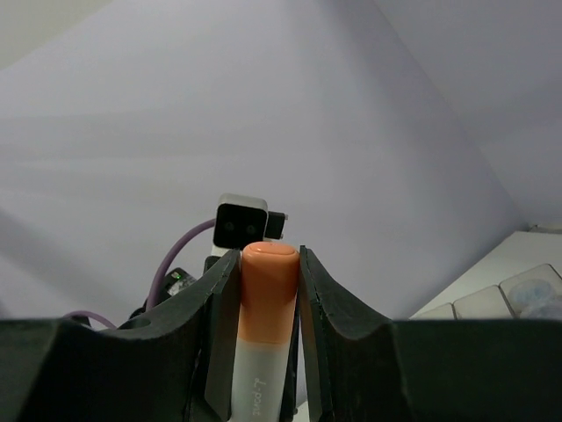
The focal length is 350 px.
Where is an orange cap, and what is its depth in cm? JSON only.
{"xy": [270, 264], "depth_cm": 13.2}
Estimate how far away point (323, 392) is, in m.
0.069
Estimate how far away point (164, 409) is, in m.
0.061
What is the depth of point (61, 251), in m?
0.684
